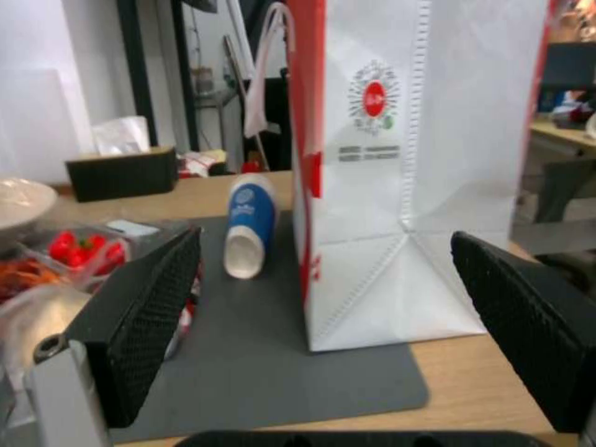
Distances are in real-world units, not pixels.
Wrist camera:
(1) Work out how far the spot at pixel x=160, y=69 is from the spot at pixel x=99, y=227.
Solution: About 66.1cm
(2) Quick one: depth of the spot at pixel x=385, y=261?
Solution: About 28.3cm
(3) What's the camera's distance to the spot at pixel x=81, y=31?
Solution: About 75.7cm
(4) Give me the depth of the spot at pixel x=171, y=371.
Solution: About 31.8cm
